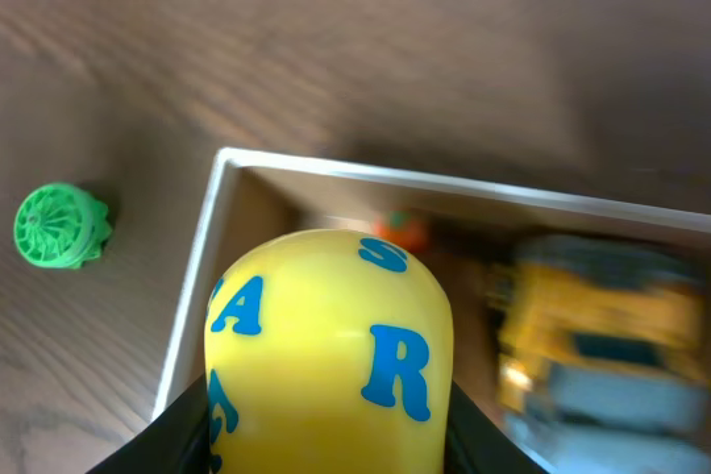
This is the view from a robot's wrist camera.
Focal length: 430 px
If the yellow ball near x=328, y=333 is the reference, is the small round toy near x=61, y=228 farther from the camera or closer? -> Farther
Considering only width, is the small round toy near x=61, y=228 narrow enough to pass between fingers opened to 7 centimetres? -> Yes
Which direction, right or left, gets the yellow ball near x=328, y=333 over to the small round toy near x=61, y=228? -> Left
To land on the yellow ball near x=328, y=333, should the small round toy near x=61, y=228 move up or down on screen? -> Down
